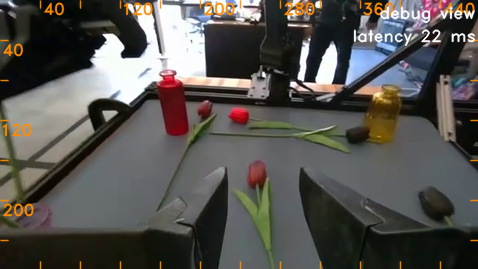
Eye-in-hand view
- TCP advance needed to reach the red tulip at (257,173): 24.8cm
